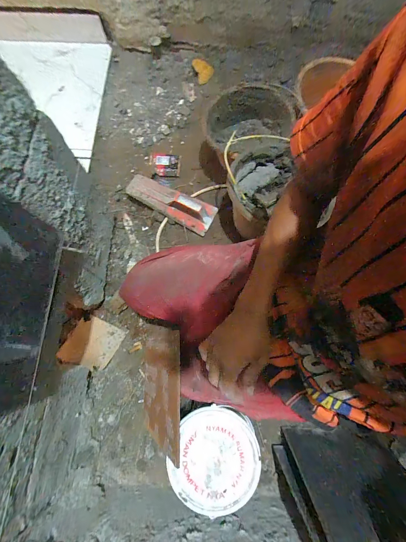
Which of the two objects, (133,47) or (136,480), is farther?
(133,47)

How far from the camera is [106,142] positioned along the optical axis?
0.869 m

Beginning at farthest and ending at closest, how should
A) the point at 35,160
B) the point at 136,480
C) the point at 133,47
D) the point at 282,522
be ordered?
the point at 133,47, the point at 136,480, the point at 282,522, the point at 35,160

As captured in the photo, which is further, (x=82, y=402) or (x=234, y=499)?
(x=82, y=402)

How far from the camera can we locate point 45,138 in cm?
41.9

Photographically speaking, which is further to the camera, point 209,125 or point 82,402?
point 209,125

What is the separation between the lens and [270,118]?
30.50 inches

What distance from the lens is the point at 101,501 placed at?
0.542 m

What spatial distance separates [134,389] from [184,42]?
47.42 inches

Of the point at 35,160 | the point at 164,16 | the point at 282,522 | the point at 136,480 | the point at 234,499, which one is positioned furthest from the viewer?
the point at 164,16

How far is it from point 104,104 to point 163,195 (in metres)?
0.415

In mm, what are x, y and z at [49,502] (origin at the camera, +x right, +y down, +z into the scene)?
(-321, 483, 512)

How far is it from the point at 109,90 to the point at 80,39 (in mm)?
230

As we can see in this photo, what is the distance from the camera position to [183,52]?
35.17 inches

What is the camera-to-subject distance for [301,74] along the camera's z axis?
68.5 centimetres

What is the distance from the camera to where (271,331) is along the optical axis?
422 mm

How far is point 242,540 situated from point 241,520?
0.158 feet

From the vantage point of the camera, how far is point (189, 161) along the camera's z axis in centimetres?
87.1

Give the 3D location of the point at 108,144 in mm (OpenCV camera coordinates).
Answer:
(-336, -452, 872)

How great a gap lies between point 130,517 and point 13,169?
0.685 metres

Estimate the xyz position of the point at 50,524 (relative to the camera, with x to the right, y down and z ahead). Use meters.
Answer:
(-0.296, 0.491, 0.475)

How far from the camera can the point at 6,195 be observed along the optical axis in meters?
0.351

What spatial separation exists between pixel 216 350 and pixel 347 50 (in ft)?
2.857
